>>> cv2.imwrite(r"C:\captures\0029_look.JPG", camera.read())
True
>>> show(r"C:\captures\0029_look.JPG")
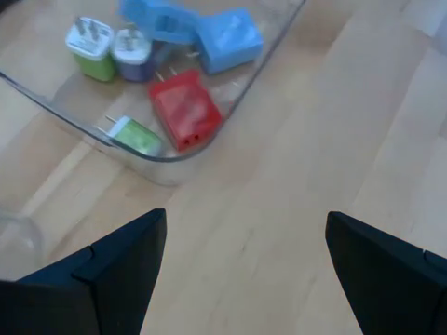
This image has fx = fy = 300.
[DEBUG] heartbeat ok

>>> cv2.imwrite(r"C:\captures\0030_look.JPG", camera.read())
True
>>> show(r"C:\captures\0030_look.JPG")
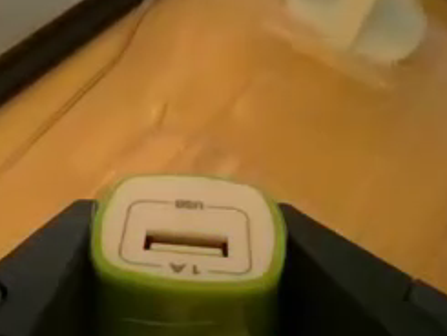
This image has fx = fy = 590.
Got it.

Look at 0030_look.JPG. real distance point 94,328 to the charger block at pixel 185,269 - 1.8 centimetres
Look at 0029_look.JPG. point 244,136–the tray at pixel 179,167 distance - 6.9 centimetres
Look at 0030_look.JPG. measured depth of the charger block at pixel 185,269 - 8.5 centimetres
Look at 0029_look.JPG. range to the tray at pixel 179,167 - 26.7 centimetres
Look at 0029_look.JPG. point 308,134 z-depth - 29.5 centimetres
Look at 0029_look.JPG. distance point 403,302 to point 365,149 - 25.5 centimetres
